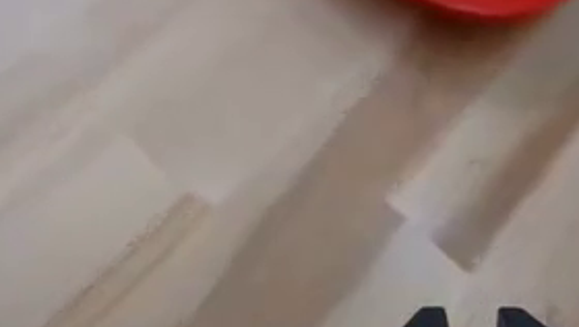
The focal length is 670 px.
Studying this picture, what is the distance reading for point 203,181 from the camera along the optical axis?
257mm

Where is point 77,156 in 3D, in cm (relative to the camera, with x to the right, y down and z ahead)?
(-7.3, -0.2, 25.4)

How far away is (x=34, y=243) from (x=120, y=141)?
46mm

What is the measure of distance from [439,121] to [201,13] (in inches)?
4.12

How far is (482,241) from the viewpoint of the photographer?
0.860 ft

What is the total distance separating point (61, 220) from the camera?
0.245 meters

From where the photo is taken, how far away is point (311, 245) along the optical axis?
0.253 metres

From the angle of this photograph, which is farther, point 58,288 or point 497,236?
point 497,236

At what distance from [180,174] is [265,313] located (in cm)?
5.9

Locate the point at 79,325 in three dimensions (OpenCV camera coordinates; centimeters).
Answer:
(-6.8, 5.4, 23.3)

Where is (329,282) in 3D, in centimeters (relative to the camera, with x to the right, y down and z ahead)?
(1.5, 4.4, 24.8)

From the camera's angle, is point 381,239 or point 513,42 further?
point 513,42

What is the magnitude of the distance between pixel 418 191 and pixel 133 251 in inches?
4.30

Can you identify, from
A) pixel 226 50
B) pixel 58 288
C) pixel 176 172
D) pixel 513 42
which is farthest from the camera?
pixel 513 42

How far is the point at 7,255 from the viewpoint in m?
0.239

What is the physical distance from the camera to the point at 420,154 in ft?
0.896

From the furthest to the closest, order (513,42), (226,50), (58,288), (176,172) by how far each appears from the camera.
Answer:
(513,42)
(226,50)
(176,172)
(58,288)

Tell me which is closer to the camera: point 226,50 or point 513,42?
point 226,50

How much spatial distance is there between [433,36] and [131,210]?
14.6cm

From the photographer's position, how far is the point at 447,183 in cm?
27.0

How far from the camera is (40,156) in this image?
25.3 cm

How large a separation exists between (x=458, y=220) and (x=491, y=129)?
4.6cm

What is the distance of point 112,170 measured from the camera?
0.833 ft
